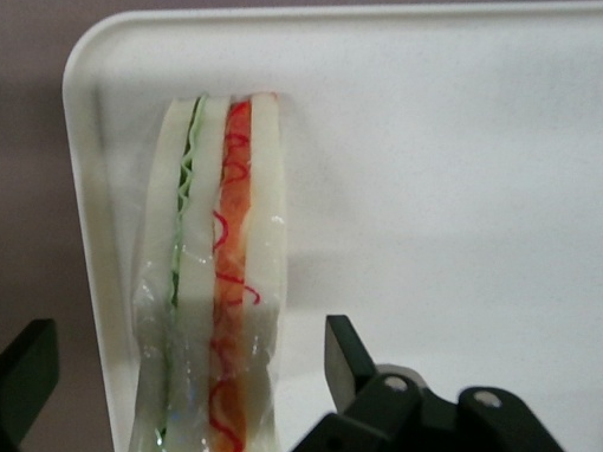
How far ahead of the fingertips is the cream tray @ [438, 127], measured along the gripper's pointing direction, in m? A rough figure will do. 0.05 m.
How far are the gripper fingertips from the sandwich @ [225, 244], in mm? 34 mm.
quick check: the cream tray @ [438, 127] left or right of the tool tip Right.
